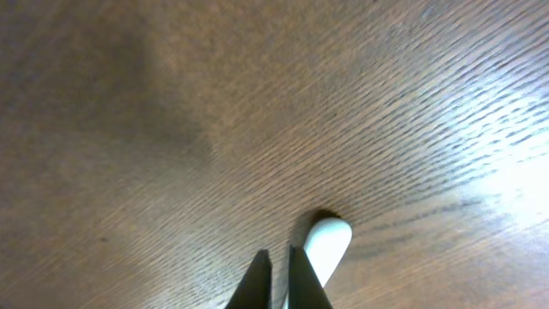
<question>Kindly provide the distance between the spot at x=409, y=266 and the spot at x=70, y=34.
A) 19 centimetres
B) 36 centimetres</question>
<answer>A</answer>
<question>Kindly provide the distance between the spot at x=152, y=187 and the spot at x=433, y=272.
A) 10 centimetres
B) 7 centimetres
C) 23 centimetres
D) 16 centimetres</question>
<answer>D</answer>
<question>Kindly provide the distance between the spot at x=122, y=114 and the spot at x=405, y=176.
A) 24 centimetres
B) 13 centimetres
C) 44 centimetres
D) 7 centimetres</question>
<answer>B</answer>
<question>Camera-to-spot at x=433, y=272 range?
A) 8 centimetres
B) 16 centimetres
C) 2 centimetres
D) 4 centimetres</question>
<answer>B</answer>
